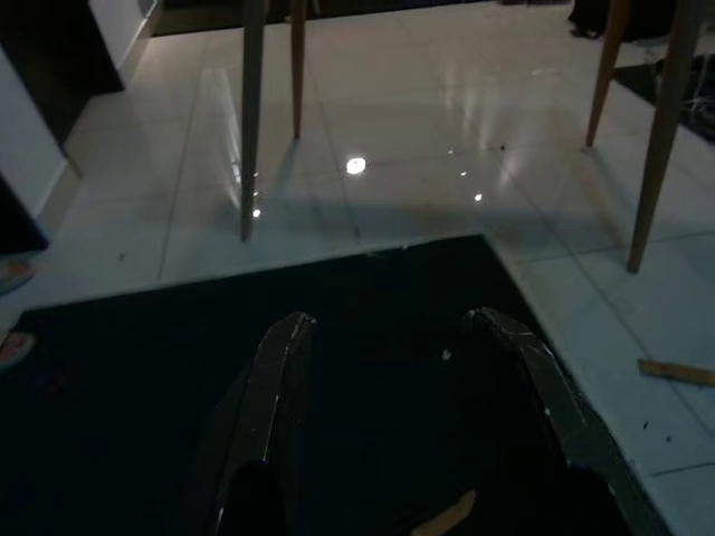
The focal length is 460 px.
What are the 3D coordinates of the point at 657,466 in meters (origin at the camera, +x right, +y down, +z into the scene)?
(0.552, 0.370, 0.859)

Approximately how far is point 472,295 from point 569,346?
0.246 meters

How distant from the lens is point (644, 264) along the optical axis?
1190mm

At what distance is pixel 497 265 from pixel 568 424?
1.182 metres

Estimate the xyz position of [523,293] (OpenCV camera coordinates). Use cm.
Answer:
(39.9, 6.2, 113.7)

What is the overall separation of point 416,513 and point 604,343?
56.5 centimetres

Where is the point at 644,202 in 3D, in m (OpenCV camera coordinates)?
(0.656, -0.152, 1.066)

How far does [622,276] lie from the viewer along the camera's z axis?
116.4 cm

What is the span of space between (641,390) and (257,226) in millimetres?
1040

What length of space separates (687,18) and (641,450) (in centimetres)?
81.9

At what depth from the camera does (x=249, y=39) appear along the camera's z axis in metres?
1.002

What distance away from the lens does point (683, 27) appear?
87.5 centimetres

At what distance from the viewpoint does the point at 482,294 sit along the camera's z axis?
1.137 meters

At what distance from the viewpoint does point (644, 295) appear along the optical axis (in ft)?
3.679

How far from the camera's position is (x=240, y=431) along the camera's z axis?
0.070 metres

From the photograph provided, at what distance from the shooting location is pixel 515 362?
0.272ft

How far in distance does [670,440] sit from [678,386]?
0.127 metres

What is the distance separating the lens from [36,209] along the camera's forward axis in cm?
129.5
